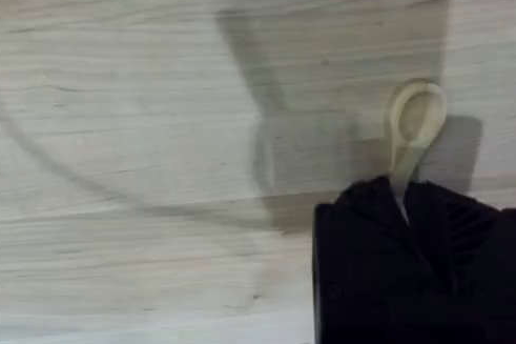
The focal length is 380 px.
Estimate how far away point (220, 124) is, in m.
0.174
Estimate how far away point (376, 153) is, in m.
0.189
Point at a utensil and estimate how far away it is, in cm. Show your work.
Location: (414, 126)
Edge pixels: (387, 170), (432, 81)
Size in pixels = √((432 − 387)² + (170 − 81)²) = 100 px
Real size ≈ 5.1 cm
Depth = focal length × real size ÷ size in pixels = 380 × 5.1 ÷ 100 = 19.4 cm
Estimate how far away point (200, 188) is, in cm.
19.1
